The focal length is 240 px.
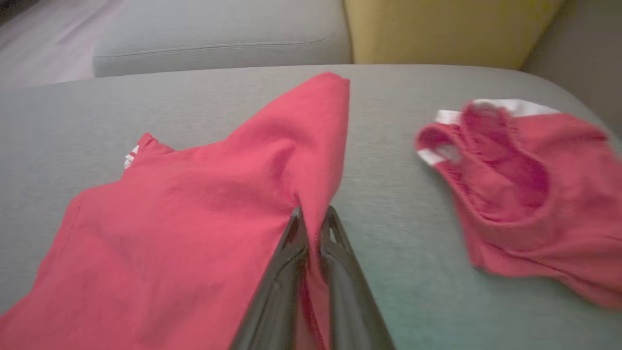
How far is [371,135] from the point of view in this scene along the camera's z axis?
0.233 m

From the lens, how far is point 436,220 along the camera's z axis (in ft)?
0.601

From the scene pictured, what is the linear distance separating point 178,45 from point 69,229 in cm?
43.3

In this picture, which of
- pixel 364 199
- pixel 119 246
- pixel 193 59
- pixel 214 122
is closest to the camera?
pixel 119 246

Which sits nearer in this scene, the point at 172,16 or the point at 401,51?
the point at 401,51

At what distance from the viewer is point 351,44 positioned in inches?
19.95

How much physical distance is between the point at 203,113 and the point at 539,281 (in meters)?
0.327

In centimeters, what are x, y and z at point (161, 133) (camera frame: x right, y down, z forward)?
(-15.3, -6.2, 24.2)

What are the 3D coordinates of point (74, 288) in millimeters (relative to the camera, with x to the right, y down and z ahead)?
(-140, 56, 135)

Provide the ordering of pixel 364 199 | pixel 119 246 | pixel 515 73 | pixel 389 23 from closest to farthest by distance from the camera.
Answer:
pixel 119 246
pixel 364 199
pixel 515 73
pixel 389 23

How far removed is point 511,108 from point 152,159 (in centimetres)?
30.0

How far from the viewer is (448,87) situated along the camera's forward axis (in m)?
0.288

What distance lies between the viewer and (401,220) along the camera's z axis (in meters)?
0.183

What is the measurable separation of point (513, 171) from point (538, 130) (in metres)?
0.050

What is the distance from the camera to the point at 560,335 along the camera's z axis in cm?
14.1

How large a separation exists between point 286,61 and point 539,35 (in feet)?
1.431

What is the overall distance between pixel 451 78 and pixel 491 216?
23.3 centimetres

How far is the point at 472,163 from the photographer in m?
0.159

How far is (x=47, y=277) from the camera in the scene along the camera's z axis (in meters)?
0.143

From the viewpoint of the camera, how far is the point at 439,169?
185 mm

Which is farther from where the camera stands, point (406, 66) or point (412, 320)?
point (406, 66)

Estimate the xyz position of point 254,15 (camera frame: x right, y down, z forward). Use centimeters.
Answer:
(-11.4, -35.8, 47.0)

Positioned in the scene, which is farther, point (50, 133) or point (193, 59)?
point (193, 59)
